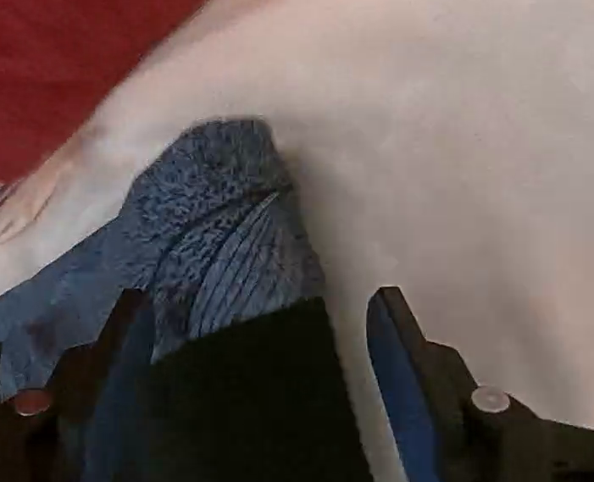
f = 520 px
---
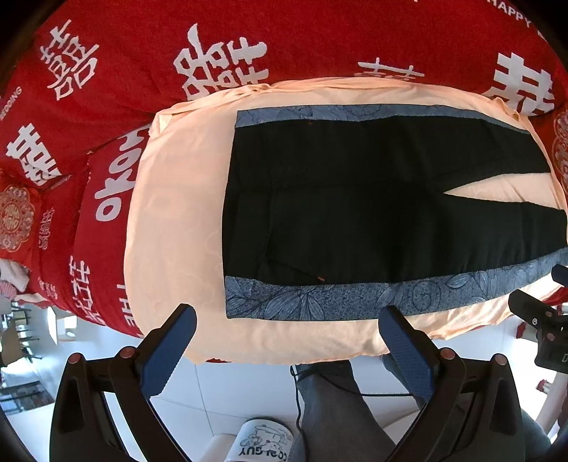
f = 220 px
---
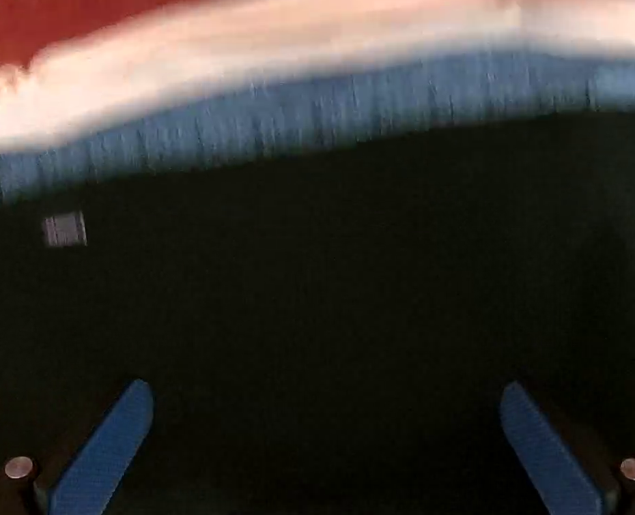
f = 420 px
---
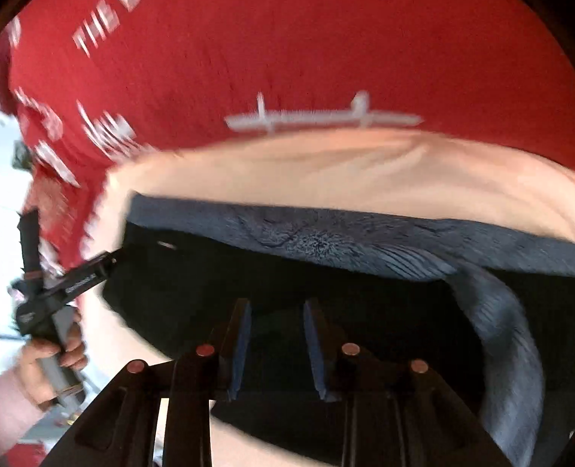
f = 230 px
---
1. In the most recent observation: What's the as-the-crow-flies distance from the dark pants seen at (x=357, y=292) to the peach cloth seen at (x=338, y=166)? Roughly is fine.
11 cm.
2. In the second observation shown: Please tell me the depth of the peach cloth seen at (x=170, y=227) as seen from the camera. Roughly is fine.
35 cm.
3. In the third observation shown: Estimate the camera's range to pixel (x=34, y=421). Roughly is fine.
13 cm.
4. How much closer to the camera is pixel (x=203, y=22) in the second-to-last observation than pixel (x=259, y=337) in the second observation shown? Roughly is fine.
12 cm.
